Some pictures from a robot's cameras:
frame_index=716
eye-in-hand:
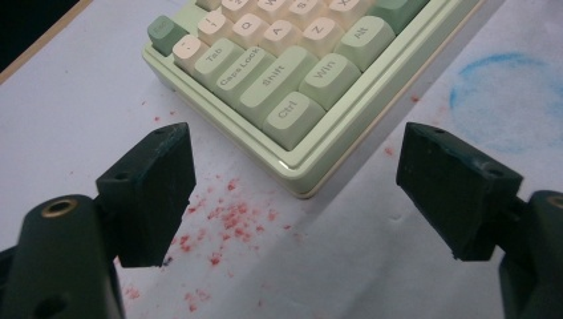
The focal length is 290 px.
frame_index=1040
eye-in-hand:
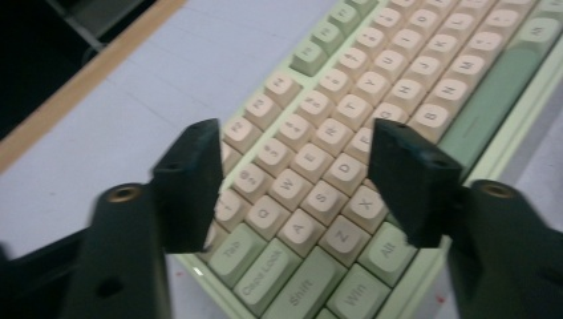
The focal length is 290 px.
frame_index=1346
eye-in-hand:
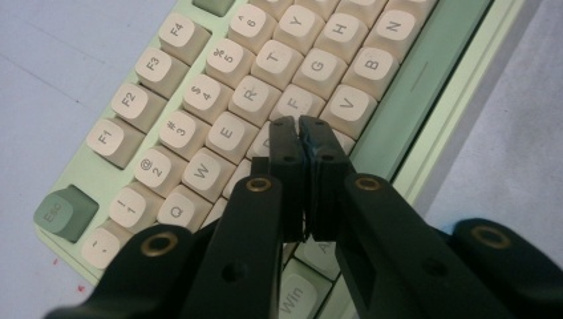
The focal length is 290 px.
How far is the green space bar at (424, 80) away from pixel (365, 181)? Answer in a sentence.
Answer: As the crow flies, the green space bar at (424, 80) to pixel (365, 181) is 8.6 cm.
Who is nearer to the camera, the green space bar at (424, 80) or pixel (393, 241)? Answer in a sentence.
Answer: Of the green space bar at (424, 80) and pixel (393, 241), nearest the camera position is pixel (393, 241).
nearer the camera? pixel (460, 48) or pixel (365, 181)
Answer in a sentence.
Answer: Between pixel (460, 48) and pixel (365, 181), the one more in the foreground is pixel (365, 181).
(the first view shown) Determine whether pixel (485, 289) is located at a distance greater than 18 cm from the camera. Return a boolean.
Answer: False
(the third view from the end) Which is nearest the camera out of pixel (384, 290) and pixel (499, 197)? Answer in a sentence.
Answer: Between pixel (384, 290) and pixel (499, 197), the one that comes first in depth is pixel (499, 197).
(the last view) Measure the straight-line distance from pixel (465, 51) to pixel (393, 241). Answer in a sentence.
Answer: The direct distance between pixel (465, 51) and pixel (393, 241) works out to 12.7 cm.
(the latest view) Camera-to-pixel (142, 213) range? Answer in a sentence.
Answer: Looking through the camera, pixel (142, 213) is about 13.5 cm away.
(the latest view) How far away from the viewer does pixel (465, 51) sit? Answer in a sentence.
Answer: The photo places pixel (465, 51) at a depth of 14.1 cm.
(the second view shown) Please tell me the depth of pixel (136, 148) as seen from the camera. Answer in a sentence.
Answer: The photo places pixel (136, 148) at a depth of 25.8 cm.
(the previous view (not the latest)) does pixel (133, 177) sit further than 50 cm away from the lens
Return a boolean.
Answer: False
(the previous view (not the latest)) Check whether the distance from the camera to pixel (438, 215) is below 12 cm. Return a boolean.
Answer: True
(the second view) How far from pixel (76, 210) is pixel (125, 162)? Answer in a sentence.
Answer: Pixel (125, 162) and pixel (76, 210) are 5.5 cm apart.
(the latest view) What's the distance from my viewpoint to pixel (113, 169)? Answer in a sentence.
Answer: In camera coordinates, pixel (113, 169) has a depth of 15.5 cm.
